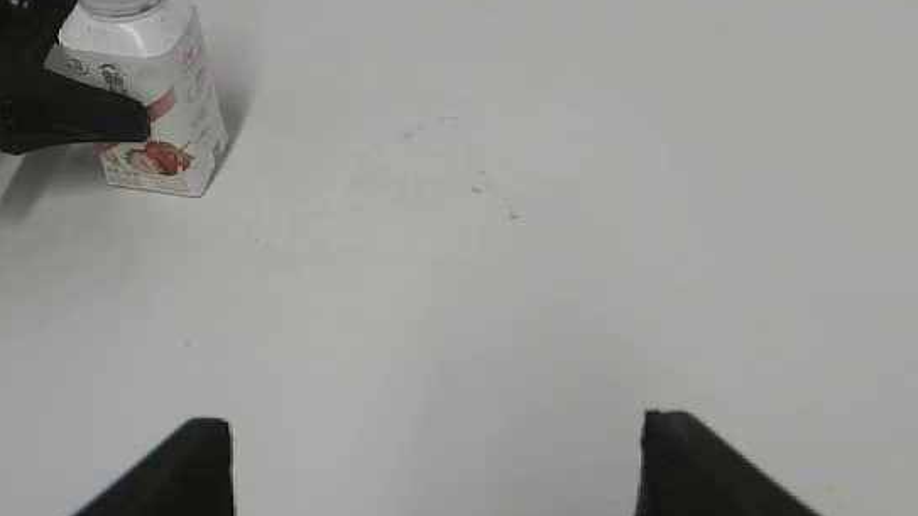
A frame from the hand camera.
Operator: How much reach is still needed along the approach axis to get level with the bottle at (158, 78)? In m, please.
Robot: Approx. 0.318 metres.
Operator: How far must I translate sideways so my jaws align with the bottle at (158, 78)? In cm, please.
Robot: Approximately 13.1 centimetres to the left.
